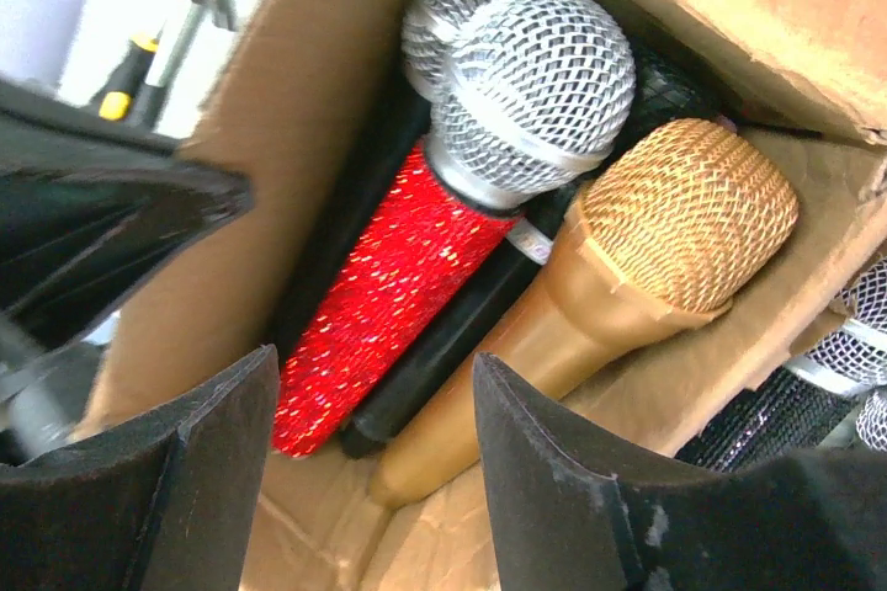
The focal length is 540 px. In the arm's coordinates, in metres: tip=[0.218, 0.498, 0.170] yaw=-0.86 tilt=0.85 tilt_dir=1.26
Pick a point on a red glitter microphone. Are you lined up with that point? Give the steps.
Red glitter microphone: pixel (531, 107)
Going straight down, the gripper lands at: (476, 312)
Error right in the picture ≈ 0.038 m
Error up in the picture ≈ 0.066 m
Picture right, in the arm's axes = (cos(yaw), sin(yaw)) = (cos(-0.86), sin(-0.86)) = (0.652, -0.758)
Picture up, in the arm's axes = (-sin(yaw), cos(yaw)) = (0.758, 0.652)
Move = error right × picture right + error up × picture up = 0.038 × (0.652, -0.758) + 0.066 × (0.758, 0.652) = (0.075, 0.014) m
Goal = tip + move = (0.218, 0.498) + (0.075, 0.014) = (0.293, 0.512) m
Length of the move = √(0.075² + 0.014²) = 0.076 m
Lined up (within 0.02 m)? 0.076 ≥ 0.02, so no
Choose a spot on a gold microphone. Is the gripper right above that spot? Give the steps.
Gold microphone: pixel (679, 222)
Going straight down, the gripper lands at: (476, 312)
Error right in the picture ≈ 0.072 m
Error up in the picture ≈ 0.039 m
Picture right, in the arm's axes = (cos(yaw), sin(yaw)) = (cos(-0.86), sin(-0.86)) = (0.652, -0.758)
Picture up, in the arm's axes = (-sin(yaw), cos(yaw)) = (0.758, 0.652)
Move = error right × picture right + error up × picture up = 0.072 × (0.652, -0.758) + 0.039 × (0.758, 0.652) = (0.077, -0.029) m
Goal = tip + move = (0.218, 0.498) + (0.077, -0.029) = (0.295, 0.469) m
Length of the move = √(0.077² + (-0.029)²) = 0.082 m
Lined up (within 0.02 m)? 0.082 ≥ 0.02, so no
